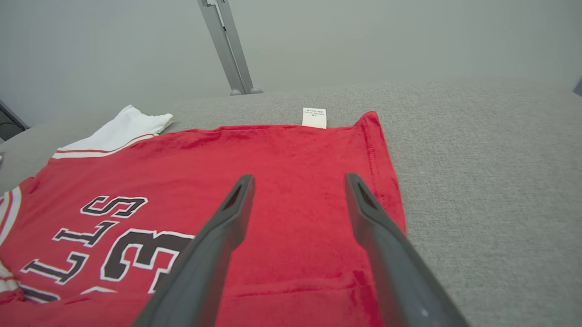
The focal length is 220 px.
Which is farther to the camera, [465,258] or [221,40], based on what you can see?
[221,40]

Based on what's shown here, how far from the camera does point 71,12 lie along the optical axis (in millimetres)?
594

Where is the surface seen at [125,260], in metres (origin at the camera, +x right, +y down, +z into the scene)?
(-0.126, 0.074, 0.167)

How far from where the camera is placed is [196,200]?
198 mm

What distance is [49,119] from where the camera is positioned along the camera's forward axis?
0.892 m

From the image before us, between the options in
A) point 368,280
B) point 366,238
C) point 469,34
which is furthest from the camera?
point 469,34

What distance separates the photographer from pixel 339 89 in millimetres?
332

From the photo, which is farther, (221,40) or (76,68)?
(76,68)

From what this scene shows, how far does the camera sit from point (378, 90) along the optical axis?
1.021ft

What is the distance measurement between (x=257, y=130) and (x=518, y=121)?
0.886 feet

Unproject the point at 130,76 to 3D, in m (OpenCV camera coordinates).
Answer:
(-0.525, -0.283, 0.719)

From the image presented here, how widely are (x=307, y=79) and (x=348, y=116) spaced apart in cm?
43.9

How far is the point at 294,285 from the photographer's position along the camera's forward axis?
13.5cm

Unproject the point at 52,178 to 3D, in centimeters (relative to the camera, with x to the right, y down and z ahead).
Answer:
(-29.4, 1.9, 26.4)

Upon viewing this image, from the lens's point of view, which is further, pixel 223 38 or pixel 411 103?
pixel 223 38

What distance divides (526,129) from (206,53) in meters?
0.700

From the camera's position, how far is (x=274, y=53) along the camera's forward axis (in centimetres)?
62.0

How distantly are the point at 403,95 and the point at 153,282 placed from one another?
0.327 m

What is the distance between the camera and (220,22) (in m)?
0.579

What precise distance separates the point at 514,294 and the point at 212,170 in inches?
9.37

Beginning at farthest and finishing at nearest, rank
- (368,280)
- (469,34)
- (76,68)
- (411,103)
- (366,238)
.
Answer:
1. (76,68)
2. (469,34)
3. (411,103)
4. (368,280)
5. (366,238)

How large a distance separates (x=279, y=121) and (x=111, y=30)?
0.692 m

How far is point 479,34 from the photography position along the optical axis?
523 millimetres
